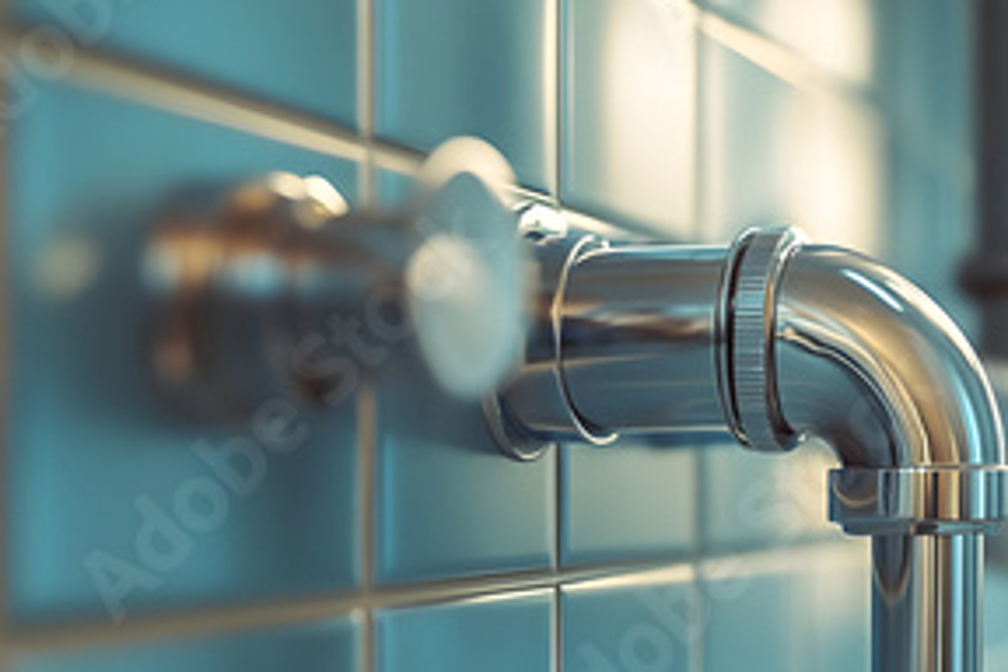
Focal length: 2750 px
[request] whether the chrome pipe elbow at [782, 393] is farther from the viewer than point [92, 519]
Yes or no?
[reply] Yes.
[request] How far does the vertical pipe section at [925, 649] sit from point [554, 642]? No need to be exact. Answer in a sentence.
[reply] The real-world distance between point [554, 642] and the vertical pipe section at [925, 649] is approximately 4 inches.
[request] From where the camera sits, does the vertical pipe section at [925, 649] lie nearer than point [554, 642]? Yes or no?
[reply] Yes.
